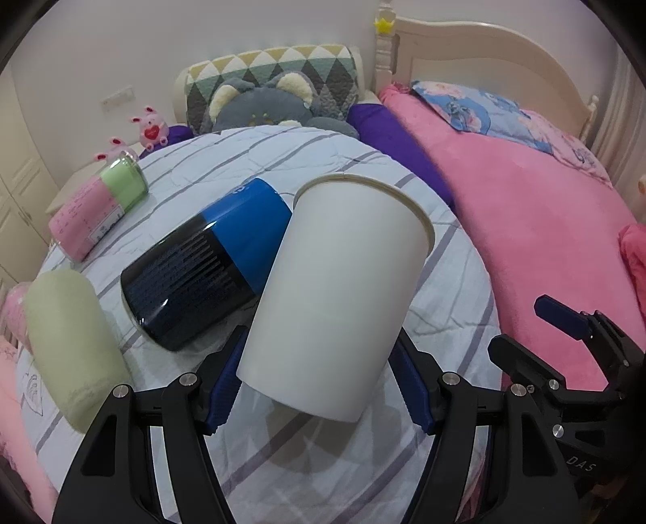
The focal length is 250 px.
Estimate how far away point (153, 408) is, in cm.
6.0
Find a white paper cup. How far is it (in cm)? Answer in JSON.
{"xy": [357, 242], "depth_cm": 8.5}
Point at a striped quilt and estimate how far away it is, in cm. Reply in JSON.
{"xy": [286, 464], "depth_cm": 10.1}
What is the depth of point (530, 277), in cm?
33.9
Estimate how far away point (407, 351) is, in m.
0.090
